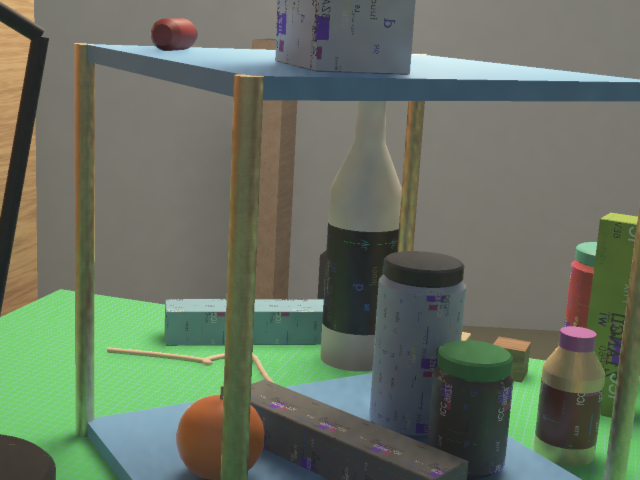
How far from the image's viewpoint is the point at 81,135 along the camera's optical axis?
2.561 ft

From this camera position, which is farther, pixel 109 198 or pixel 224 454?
pixel 109 198

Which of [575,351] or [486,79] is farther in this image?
[575,351]

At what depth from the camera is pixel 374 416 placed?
0.854 m

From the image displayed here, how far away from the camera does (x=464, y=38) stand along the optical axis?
4010mm

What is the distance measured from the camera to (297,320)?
1092 millimetres

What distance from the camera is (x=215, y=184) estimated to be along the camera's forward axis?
4.163 metres

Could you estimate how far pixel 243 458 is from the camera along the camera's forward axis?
0.569m

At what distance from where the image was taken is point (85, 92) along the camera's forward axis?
0.773 m

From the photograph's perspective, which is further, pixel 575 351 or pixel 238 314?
pixel 575 351

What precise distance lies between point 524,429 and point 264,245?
2.036 meters

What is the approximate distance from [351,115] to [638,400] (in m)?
3.176

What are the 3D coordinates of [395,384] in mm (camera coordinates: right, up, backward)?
(64, -122, -830)

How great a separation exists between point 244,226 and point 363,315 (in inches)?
19.46

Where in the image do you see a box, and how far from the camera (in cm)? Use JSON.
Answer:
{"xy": [268, 322], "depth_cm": 108.6}

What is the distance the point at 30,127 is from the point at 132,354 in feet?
1.313

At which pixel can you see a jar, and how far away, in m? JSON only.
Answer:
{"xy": [413, 335], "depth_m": 0.815}

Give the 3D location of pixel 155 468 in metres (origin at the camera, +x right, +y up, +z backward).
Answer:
(-0.128, -0.177, -0.762)

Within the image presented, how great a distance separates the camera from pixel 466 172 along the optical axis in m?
4.135
